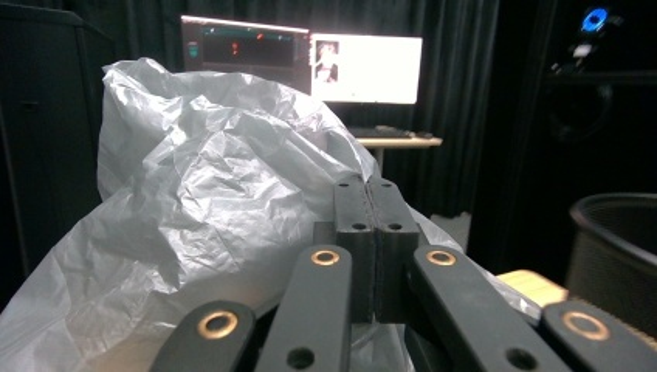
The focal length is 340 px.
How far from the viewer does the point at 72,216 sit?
3.867 ft

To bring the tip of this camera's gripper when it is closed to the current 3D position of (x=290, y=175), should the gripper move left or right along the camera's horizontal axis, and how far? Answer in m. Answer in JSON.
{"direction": "left", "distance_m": 0.025}

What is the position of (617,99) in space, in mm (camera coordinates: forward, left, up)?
(1182, -1022, 307)

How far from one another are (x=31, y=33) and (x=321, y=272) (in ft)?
4.507

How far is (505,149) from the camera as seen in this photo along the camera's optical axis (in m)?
1.440

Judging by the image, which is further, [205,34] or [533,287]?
[205,34]

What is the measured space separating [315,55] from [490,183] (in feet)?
3.523

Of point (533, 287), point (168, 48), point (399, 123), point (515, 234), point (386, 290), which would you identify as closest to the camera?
point (386, 290)

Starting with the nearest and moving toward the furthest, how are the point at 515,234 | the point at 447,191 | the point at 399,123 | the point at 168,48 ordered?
the point at 515,234 < the point at 168,48 < the point at 399,123 < the point at 447,191

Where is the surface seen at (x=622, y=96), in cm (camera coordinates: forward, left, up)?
(116.8, -102.6, 31.4)

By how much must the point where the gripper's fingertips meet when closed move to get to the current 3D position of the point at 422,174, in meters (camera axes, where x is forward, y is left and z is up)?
(2.317, -0.663, 0.096)

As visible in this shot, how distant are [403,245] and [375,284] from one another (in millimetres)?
13

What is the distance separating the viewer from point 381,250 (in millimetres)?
82

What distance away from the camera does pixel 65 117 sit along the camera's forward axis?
1100 mm

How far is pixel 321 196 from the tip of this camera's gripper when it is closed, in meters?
0.021

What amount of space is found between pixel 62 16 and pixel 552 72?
1.736 metres

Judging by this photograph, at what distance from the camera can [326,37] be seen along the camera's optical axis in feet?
5.749

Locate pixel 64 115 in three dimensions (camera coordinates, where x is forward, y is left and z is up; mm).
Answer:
(1098, 871, 234)

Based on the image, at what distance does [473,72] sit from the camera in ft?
7.633

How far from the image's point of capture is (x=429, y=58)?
2.216 m

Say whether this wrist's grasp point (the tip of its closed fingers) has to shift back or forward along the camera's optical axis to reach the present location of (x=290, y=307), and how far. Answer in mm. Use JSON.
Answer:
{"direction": "back", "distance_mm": 55}

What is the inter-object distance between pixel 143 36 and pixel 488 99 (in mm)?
1662

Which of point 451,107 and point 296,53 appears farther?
point 451,107

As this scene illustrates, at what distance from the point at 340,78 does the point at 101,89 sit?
1.097 m

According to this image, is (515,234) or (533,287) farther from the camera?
(515,234)

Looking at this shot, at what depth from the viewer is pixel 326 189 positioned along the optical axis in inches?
5.14

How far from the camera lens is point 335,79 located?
1.814 meters
